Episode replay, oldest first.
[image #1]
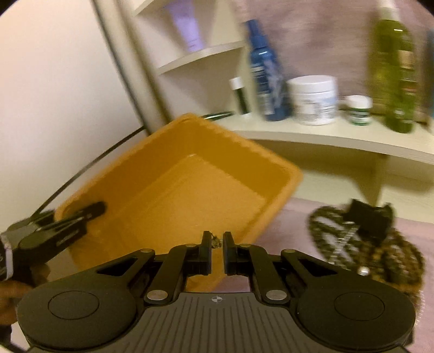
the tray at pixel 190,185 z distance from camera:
327 mm
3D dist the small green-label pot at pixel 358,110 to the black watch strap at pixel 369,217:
130 mm
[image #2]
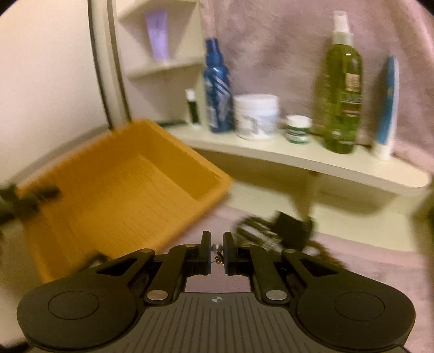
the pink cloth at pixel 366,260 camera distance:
188 mm
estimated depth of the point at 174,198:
325 mm
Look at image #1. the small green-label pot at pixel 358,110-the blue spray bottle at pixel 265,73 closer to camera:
The small green-label pot
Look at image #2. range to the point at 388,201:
247 mm
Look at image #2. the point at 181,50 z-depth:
330 mm
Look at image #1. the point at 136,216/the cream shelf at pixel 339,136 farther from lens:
The point at 136,216
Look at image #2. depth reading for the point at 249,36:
243 mm
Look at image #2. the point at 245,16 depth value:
223 mm
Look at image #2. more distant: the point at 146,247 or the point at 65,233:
The point at 65,233
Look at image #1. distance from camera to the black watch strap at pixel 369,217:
168 mm
